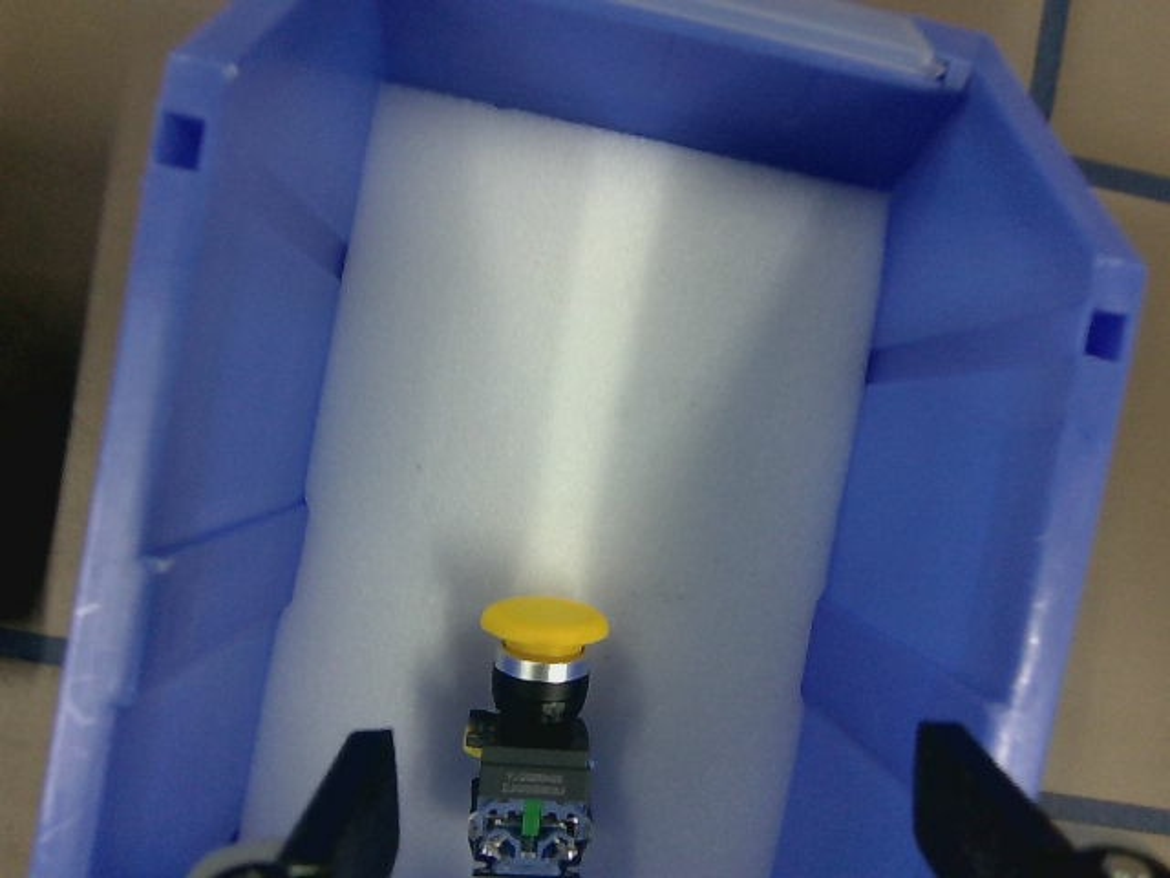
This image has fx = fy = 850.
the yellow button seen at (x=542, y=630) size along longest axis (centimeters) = 4.1
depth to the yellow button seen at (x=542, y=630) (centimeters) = 27.5
